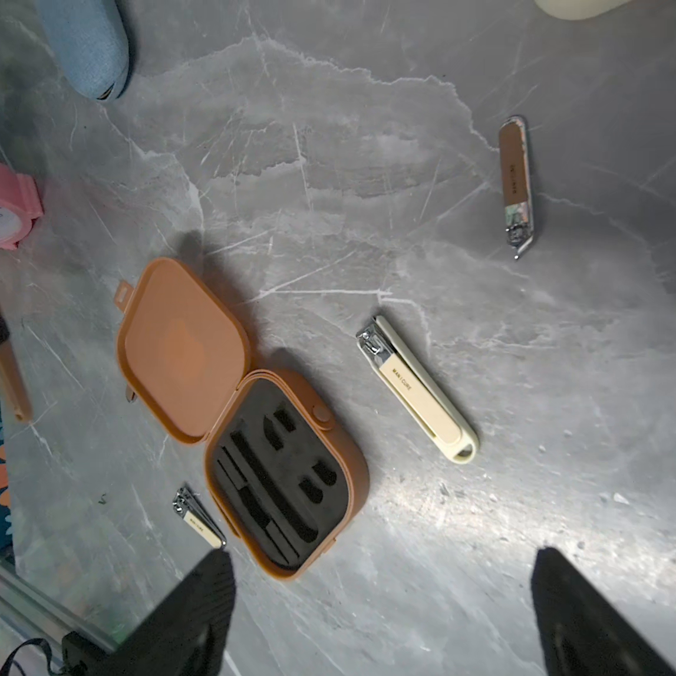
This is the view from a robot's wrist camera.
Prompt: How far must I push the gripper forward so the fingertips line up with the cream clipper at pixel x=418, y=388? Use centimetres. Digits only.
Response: 11.4

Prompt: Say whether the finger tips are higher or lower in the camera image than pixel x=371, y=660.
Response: higher

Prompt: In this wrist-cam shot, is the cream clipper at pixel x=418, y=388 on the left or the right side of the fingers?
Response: right

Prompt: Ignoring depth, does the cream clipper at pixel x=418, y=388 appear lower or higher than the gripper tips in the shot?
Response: higher

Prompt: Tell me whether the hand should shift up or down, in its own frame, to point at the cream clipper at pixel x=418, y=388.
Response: down

